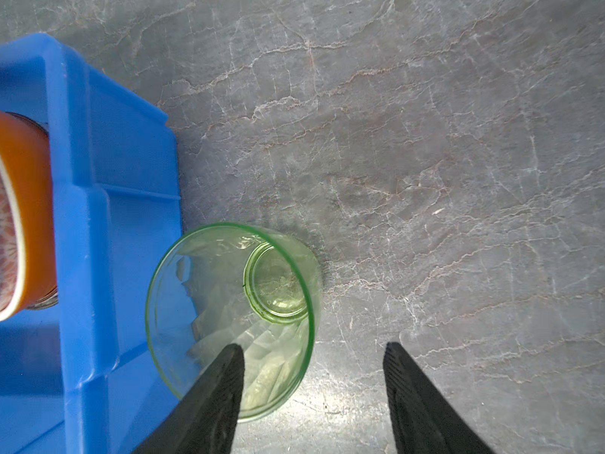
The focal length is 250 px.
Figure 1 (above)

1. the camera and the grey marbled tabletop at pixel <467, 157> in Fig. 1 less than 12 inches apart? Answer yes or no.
Yes.
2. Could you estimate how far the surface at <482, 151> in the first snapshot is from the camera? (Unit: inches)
The estimated depth of the surface at <482, 151> in the first snapshot from the camera is 6.7 inches.
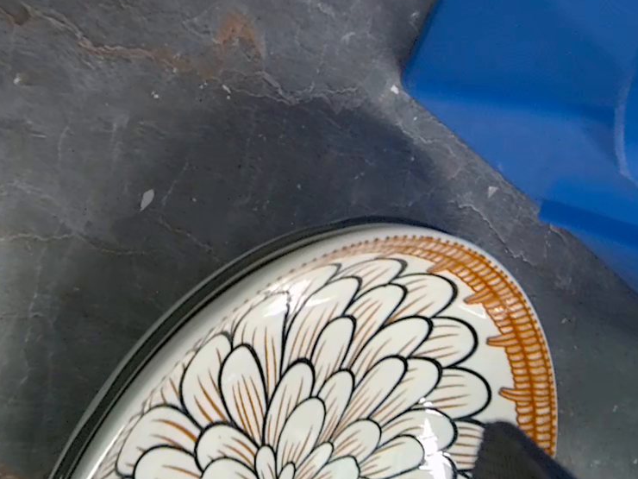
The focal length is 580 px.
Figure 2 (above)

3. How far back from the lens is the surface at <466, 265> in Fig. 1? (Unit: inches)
The depth of the surface at <466, 265> in Fig. 1 is 6.9 inches.
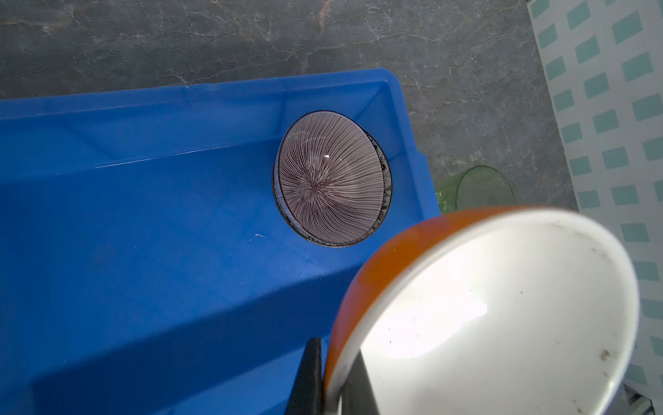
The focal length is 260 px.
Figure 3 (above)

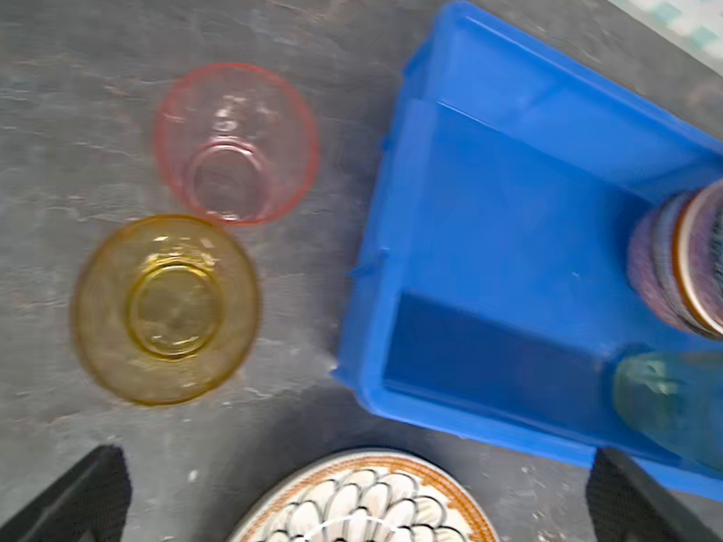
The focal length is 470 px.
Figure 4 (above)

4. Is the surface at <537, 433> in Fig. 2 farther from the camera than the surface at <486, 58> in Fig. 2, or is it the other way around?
Of the two, the surface at <537, 433> in Fig. 2 and the surface at <486, 58> in Fig. 2, the farther is the surface at <537, 433> in Fig. 2.
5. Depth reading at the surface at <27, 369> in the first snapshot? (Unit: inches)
The surface at <27, 369> in the first snapshot has a depth from the camera of 10.4 inches.
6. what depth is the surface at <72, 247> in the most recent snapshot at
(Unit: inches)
Seen from the camera, the surface at <72, 247> in the most recent snapshot lies at a depth of 11.4 inches.
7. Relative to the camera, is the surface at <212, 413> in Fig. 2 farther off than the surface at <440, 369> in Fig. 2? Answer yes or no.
No.
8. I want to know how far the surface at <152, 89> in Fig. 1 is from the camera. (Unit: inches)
The surface at <152, 89> in Fig. 1 lies at roughly 9.2 inches from the camera.
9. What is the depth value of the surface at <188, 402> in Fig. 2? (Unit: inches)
From where the picture was taken, the surface at <188, 402> in Fig. 2 is about 7.3 inches away.
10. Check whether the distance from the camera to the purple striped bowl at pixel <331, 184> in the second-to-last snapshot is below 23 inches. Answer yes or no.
Yes.
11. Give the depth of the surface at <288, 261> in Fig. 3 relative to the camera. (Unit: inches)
The camera is separated from the surface at <288, 261> in Fig. 3 by 11.1 inches.
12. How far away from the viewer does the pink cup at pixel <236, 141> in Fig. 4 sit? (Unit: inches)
As far as I can tell, the pink cup at pixel <236, 141> in Fig. 4 is 12.9 inches from the camera.
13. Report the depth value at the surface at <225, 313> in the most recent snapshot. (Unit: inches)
Measured from the camera, the surface at <225, 313> in the most recent snapshot is 12.3 inches away.
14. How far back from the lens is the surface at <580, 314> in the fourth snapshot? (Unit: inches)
The surface at <580, 314> in the fourth snapshot lies at roughly 16.3 inches from the camera.
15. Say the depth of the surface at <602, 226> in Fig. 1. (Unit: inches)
Seen from the camera, the surface at <602, 226> in Fig. 1 lies at a depth of 6.1 inches.
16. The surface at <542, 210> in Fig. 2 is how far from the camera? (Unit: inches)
The surface at <542, 210> in Fig. 2 lies at roughly 11.2 inches from the camera.
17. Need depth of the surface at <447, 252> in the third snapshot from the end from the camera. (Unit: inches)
Measured from the camera, the surface at <447, 252> in the third snapshot from the end is 8.0 inches away.
